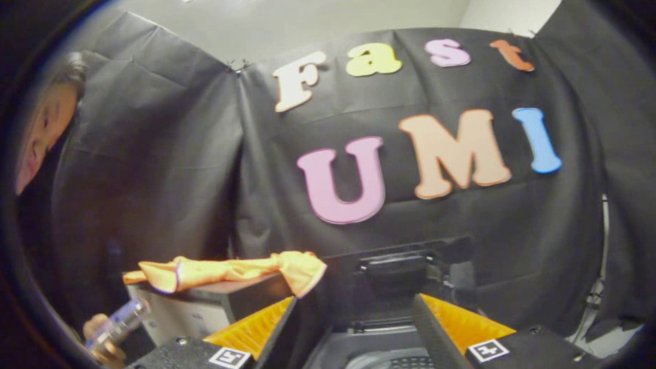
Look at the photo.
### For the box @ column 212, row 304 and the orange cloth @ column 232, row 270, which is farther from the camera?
The orange cloth.

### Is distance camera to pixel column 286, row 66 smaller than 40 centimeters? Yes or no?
No.

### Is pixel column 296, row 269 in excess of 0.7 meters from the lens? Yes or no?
No.

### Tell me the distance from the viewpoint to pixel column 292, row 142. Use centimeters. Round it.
About 87 centimeters.

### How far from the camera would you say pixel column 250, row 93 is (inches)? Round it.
About 39 inches.

